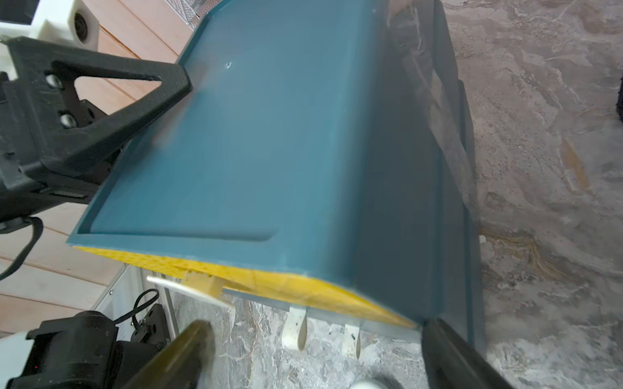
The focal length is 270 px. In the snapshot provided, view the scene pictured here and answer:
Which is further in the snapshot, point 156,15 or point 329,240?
point 156,15

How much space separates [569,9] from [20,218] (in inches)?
20.58

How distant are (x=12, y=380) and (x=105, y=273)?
359mm

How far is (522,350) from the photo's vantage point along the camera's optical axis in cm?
19.8

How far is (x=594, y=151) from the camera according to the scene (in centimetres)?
21.7

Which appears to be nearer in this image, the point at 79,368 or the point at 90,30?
the point at 90,30

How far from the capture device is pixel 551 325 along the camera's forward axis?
0.193 meters

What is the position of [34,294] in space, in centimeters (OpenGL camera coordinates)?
(-53.8, -18.0, -55.7)

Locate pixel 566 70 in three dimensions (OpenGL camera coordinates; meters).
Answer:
(0.252, 0.115, -0.255)

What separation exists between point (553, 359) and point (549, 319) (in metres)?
0.024

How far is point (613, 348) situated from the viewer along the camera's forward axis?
173 millimetres

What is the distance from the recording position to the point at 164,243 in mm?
105

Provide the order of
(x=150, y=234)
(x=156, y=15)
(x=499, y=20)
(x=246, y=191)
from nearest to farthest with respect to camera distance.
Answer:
(x=246, y=191) → (x=150, y=234) → (x=499, y=20) → (x=156, y=15)

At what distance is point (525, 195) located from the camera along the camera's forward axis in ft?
0.769

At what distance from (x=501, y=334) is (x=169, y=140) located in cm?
26.0

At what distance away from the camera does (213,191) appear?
10.4 centimetres

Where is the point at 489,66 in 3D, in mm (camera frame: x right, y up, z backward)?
(211, 142, -309)

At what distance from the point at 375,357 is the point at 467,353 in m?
0.204

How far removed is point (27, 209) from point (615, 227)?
40.1cm

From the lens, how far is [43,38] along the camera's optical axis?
0.545 ft

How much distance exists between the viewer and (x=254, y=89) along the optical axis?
0.399 feet

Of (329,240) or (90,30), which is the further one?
(90,30)

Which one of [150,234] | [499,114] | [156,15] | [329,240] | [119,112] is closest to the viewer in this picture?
[329,240]
